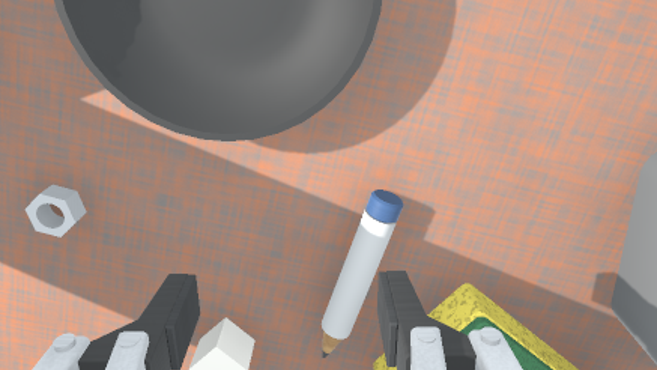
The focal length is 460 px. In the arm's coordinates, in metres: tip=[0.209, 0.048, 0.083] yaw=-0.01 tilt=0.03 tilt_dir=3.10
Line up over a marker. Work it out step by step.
Marker: at (360, 266)
Going straight down, the gripper lands at: (303, 188)
Offset right in the image ≈ 0.025 m
Offset up in the image ≈ -0.032 m
Image right, in the arm's axes = (cos(yaw), sin(yaw)) = (cos(-0.01), sin(-0.01)) = (1.000, -0.010)
Image up, in the arm's axes = (-sin(yaw), cos(yaw)) = (0.010, 1.000)
Move = offset right × image right + offset up × image up = 0.025 × (1.000, -0.010) + (-0.032) × (0.010, 1.000) = (0.025, -0.032) m
New position = tip + move = (0.209, 0.048) + (0.025, -0.032) = (0.234, 0.016) m
Distance to move = √(0.025² + (-0.032)²) = 0.041 m
Lined up before moving (within 0.02 m)? 0.041 ≥ 0.02, so no
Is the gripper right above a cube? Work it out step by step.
Cube: at (223, 355)
Going straight down, the gripper lands at: (303, 188)
Offset right in the image ≈ -0.038 m
Offset up in the image ≈ -0.076 m
Image right, in the arm's axes = (cos(yaw), sin(yaw)) = (cos(-0.01), sin(-0.01)) = (1.000, -0.010)
Image up, in the arm's axes = (-sin(yaw), cos(yaw)) = (0.010, 1.000)
Move = offset right × image right + offset up × image up = -0.038 × (1.000, -0.010) + (-0.076) × (0.010, 1.000) = (-0.039, -0.076) m
New position = tip + move = (0.209, 0.048) + (-0.039, -0.076) = (0.170, -0.028) m
Distance to move = √((-0.039)² + (-0.076)²) = 0.085 m
Lined up (within 0.02 m)? 0.085 ≥ 0.02, so no
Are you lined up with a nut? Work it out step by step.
Nut: at (48, 217)
Going straight down, the gripper lands at: (303, 188)
Offset right in the image ≈ -0.117 m
Offset up in the image ≈ -0.012 m
Image right, in the arm's axes = (cos(yaw), sin(yaw)) = (cos(-0.01), sin(-0.01)) = (1.000, -0.010)
Image up, in the arm's axes = (-sin(yaw), cos(yaw)) = (0.010, 1.000)
Move = offset right × image right + offset up × image up = -0.117 × (1.000, -0.010) + (-0.012) × (0.010, 1.000) = (-0.117, -0.011) m
New position = tip + move = (0.209, 0.048) + (-0.117, -0.011) = (0.092, 0.037) m
Distance to move = √((-0.117)² + (-0.011)²) = 0.118 m
Lined up (within 0.02 m)? 0.118 ≥ 0.02, so no
